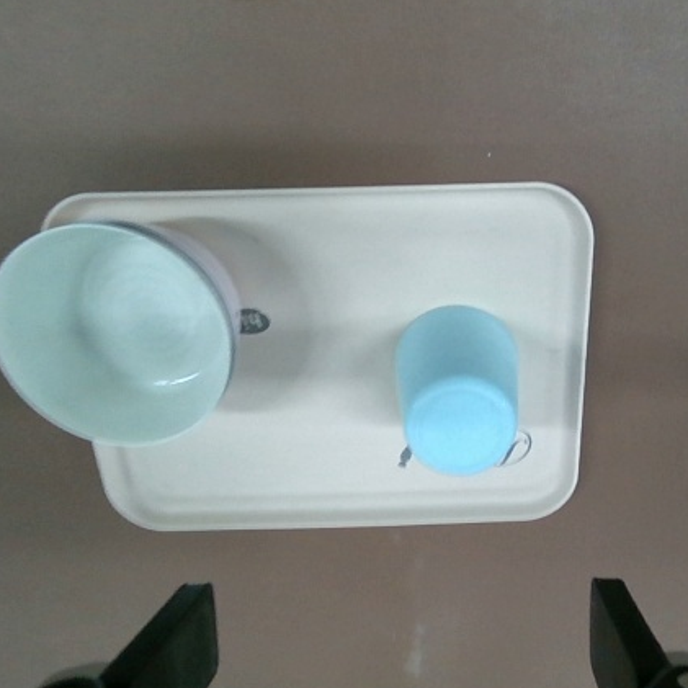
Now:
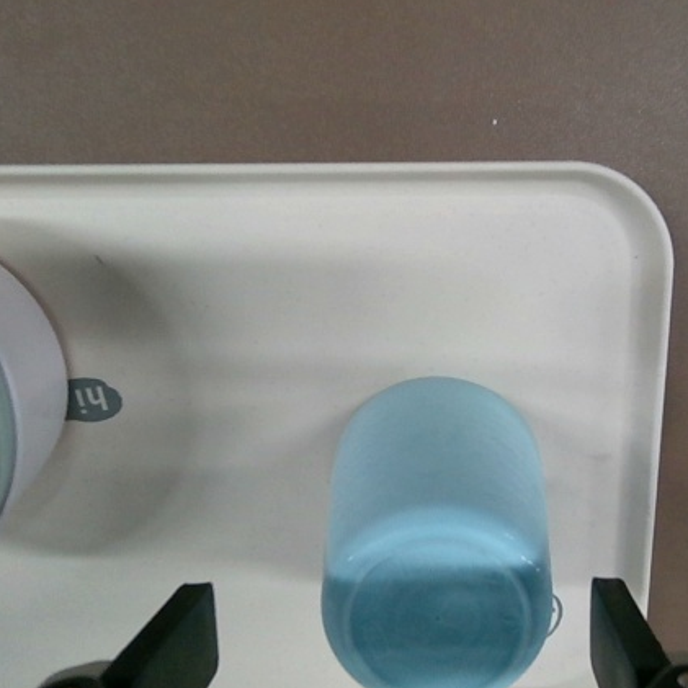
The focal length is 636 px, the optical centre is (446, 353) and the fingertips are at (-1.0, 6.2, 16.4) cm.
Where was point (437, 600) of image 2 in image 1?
[459, 421]
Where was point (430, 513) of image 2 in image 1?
[455, 379]
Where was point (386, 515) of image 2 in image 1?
[432, 381]
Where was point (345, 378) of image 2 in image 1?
[401, 306]
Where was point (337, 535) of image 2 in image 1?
[409, 390]
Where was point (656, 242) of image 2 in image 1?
[584, 227]
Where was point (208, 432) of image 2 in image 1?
[321, 339]
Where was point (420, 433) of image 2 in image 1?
[448, 338]
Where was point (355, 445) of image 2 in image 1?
[410, 345]
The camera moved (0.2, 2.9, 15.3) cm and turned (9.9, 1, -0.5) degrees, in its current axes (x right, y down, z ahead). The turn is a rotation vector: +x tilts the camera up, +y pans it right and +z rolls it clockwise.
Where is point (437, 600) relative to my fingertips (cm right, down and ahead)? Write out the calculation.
In image 1: (459, 421)
Lens distortion: small
Corrected for the turn = (459, 421) rotated by (-9.9, -1, 0.5) degrees = (447, 535)
Parallax in y = 535 - 600 = -65 px
Pixels from centre = 535 - 353 = 182 px
Depth = (focal length * move down - pixels from centre * move ahead) / parallax = (636 * 2.9 - 182 * 15.3) / (-65) = (1844.4 - 2784.6) / (-65) = -940.2 / (-65) = 14.5 cm
Right of the camera = (x - centre x) * depth / focal length = (437 - 446) * 14.5 / 636 = -0.2 cm
Down from the camera = (y - centre y) * depth / focal length = (600 - 353) * 14.5 / 636 = 5.6 cm
Offset = (right, down, depth) - fingertips = (-0.2, 5.6, 14.5) - (-1.0, 6.2, 16.4) = (0.8, -0.6, -1.9) cm
Between the fingers? yes
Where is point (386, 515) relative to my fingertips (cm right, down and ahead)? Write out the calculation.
In image 1: (432, 381)
Lens distortion: small
Corrected for the turn = (432, 381) rotated by (-9.9, -1, 0.5) degrees = (420, 493)
Parallax in x = 420 - 386 = 34 px
Pixels from centre = 420 - 446 = -26 px
Depth = (focal length * move right - pixels from centre * move ahead) / parallax = (636 * 0.2 - (-26) * 15.3) / 34 = (127.2 - (-397.8)) / 34 = 525 / 34 = 15.4 cm
Right of the camera = (x - centre x) * depth / focal length = (386 - 446) * 15.4 / 636 = -1.5 cm
Down from the camera = (y - centre y) * depth / focal length = (515 - 353) * 15.4 / 636 = 3.9 cm
Offset = (right, down, depth) - fingertips = (-1.5, 3.9, 15.4) - (-1.0, 6.2, 16.4) = (-0.5, -2.3, -1.0) cm
Between the fingers? no
